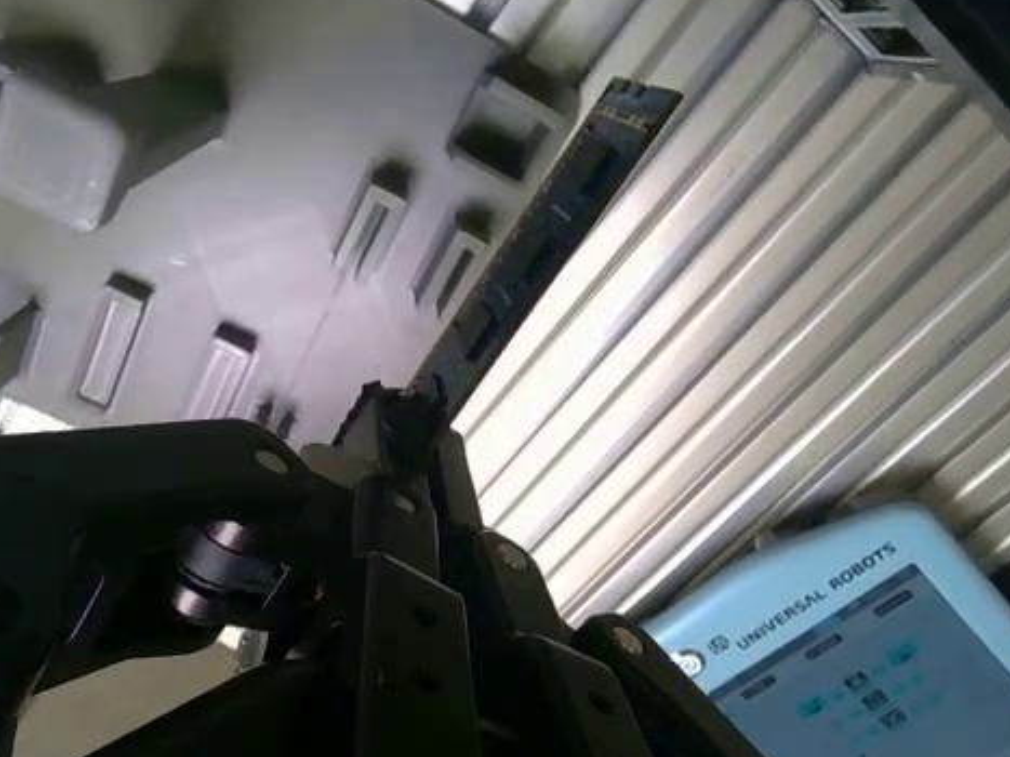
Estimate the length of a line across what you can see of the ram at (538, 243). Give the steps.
Real span: about 6.1 cm
Edges: (434, 393), (650, 84)
Span in pixels = sqrt((650 - 434)^2 + (393 - 84)^2) = 377 px
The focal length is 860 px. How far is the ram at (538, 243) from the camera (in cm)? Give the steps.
Depth = focal length * real span / span in pixels = 860 * 6.1 / 377 = 13.9 cm
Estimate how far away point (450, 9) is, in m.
0.302
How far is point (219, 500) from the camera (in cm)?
9.9
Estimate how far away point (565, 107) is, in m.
0.306
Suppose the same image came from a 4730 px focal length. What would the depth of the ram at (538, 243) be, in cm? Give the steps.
Depth = focal length * real span / span in pixels = 4730 * 6.1 / 377 = 76.5 cm
